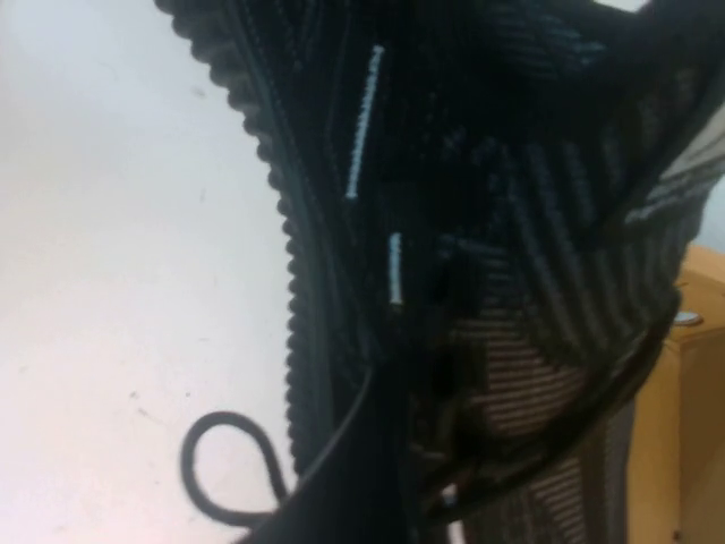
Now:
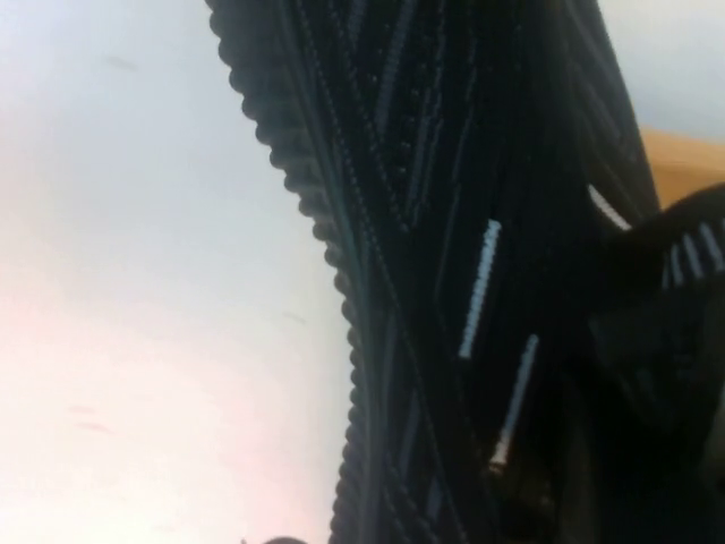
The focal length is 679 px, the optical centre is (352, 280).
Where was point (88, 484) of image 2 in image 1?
[120, 455]
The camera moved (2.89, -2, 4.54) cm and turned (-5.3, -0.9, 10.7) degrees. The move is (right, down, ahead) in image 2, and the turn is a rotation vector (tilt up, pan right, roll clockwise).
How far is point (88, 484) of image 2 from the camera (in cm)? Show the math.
Match in image 1: (120, 455)
Lens distortion: small
With the camera's turn undone = (120, 455) rotated by (5.3, 0.9, -10.7) degrees = (166, 427)
Shift in x = 166 − 88 = 78 px
Pixels from centre = 166 − 352 = -186 px
Depth = (focal length × move right − pixels from centre × move ahead) ÷ shift = (679 × 2.89 − (-186) × 4.54) ÷ 78 = (1962.31 − (-844.44)) ÷ 78 = 2806.75 ÷ 78 = 36.0 cm
